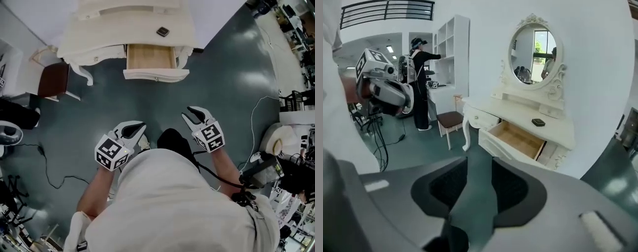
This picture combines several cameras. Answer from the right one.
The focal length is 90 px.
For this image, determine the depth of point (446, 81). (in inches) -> 72.4
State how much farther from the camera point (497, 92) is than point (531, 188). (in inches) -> 34.8
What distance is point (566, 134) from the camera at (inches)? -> 18.0
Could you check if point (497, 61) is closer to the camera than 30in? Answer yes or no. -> no
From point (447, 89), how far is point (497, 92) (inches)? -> 34.6
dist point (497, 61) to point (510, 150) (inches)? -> 39.5
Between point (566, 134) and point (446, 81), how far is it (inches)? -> 84.4
